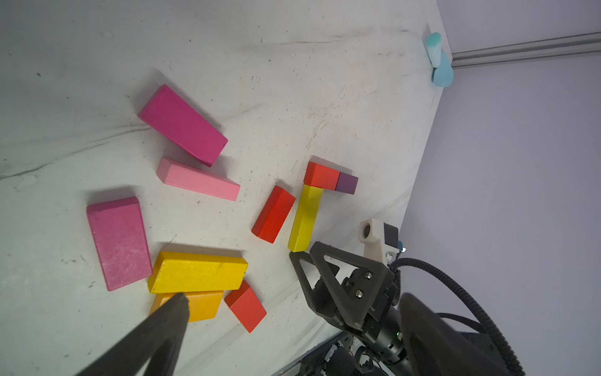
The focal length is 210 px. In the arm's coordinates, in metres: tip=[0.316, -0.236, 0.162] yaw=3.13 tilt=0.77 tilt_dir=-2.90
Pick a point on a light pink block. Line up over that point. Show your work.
Light pink block: pixel (198, 179)
Going straight down, the gripper lands at: (188, 209)
Offset right in the picture ≈ 0.002 m
Offset up in the picture ≈ 0.032 m
Picture right, in the arm's axes = (cos(yaw), sin(yaw)) = (cos(3.13), sin(3.13)) = (-1.000, 0.012)
Picture up, in the arm's axes = (-sin(yaw), cos(yaw)) = (-0.012, -1.000)
Move = offset right × picture right + offset up × picture up = 0.002 × (-1.000, 0.012) + 0.032 × (-0.012, -1.000) = (-0.002, -0.032) m
Goal = tip + move = (0.316, -0.236) + (-0.002, -0.032) = (0.314, -0.268) m
Length of the move = √((-0.002)² + (-0.032)²) = 0.032 m
Already lined up (within 0.02 m)? 0.032 ≥ 0.02, so no
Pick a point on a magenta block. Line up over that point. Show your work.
Magenta block: pixel (183, 125)
Going straight down, the gripper lands at: (188, 209)
Offset right in the picture ≈ 0.000 m
Offset up in the picture ≈ 0.071 m
Picture right, in the arm's axes = (cos(yaw), sin(yaw)) = (cos(3.13), sin(3.13)) = (-1.000, 0.012)
Picture up, in the arm's axes = (-sin(yaw), cos(yaw)) = (-0.012, -1.000)
Move = offset right × picture right + offset up × picture up = 0.000 × (-1.000, 0.012) + 0.071 × (-0.012, -1.000) = (-0.001, -0.071) m
Goal = tip + move = (0.316, -0.236) + (-0.001, -0.071) = (0.315, -0.307) m
Length of the move = √((-0.001)² + (-0.071)²) = 0.071 m
Already lined up (within 0.02 m)? 0.071 ≥ 0.02, so no
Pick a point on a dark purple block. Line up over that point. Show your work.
Dark purple block: pixel (346, 182)
Going straight down, the gripper lands at: (188, 209)
Offset right in the picture ≈ 0.232 m
Offset up in the picture ≈ -0.019 m (measured in the arm's xy plane; from this camera angle, the point appears above the landing spot)
Picture right, in the arm's axes = (cos(yaw), sin(yaw)) = (cos(3.13), sin(3.13)) = (-1.000, 0.012)
Picture up, in the arm's axes = (-sin(yaw), cos(yaw)) = (-0.012, -1.000)
Move = offset right × picture right + offset up × picture up = 0.232 × (-1.000, 0.012) + (-0.019) × (-0.012, -1.000) = (-0.232, 0.022) m
Goal = tip + move = (0.316, -0.236) + (-0.232, 0.022) = (0.084, -0.214) m
Length of the move = √((-0.232)² + 0.022²) = 0.233 m
Already lined up (within 0.02 m)? 0.233 ≥ 0.02, so no
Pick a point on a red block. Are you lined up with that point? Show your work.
Red block: pixel (322, 176)
Going straight down, the gripper lands at: (188, 209)
Offset right in the picture ≈ 0.172 m
Offset up in the picture ≈ 0.002 m
Picture right, in the arm's axes = (cos(yaw), sin(yaw)) = (cos(3.13), sin(3.13)) = (-1.000, 0.012)
Picture up, in the arm's axes = (-sin(yaw), cos(yaw)) = (-0.012, -1.000)
Move = offset right × picture right + offset up × picture up = 0.172 × (-1.000, 0.012) + 0.002 × (-0.012, -1.000) = (-0.172, 0.000) m
Goal = tip + move = (0.316, -0.236) + (-0.172, 0.000) = (0.144, -0.236) m
Length of the move = √((-0.172)² + 0.000²) = 0.172 m
Lined up (within 0.02 m)? 0.172 ≥ 0.02, so no
